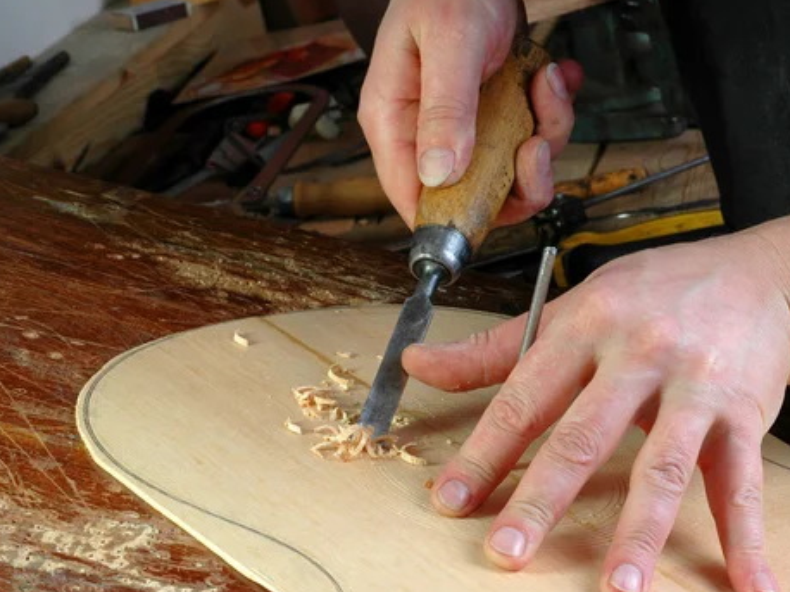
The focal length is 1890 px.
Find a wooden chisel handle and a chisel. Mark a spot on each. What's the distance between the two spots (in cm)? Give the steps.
Wooden chisel handle: pixel (489, 151), depth: about 84.9 cm
Chisel: pixel (459, 218), depth: about 82.1 cm
Difference across the image: about 3.4 cm
Depth difference = 84.9 - 82.1 = 2.8 cm
Straight-line distance = sqrt(difference across the image^2 + depth difference^2) = sqrt(3.4^2 + 2.8^2) = 4.4 cm
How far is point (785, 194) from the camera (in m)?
0.974
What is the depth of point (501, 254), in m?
1.170
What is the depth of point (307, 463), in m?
0.771
